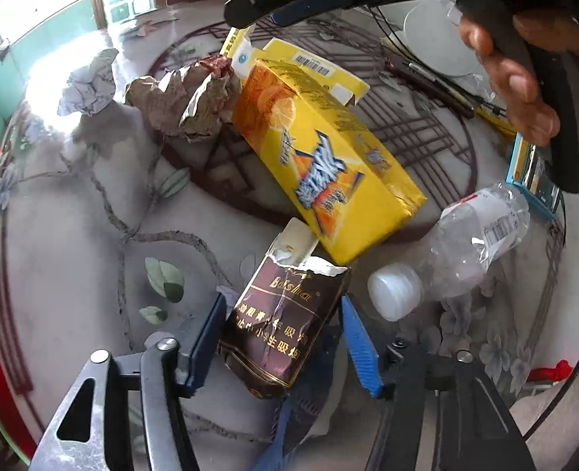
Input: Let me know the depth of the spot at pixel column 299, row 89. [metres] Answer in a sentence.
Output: The distance from the camera to the spot at pixel column 299, row 89 is 0.12 metres.
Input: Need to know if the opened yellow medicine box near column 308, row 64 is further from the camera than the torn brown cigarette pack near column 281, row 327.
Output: yes
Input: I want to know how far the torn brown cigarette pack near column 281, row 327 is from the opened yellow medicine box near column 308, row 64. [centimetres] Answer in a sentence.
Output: Measured point to point, the torn brown cigarette pack near column 281, row 327 and the opened yellow medicine box near column 308, row 64 are 22 centimetres apart.
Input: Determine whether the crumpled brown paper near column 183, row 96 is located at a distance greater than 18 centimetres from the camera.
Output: no
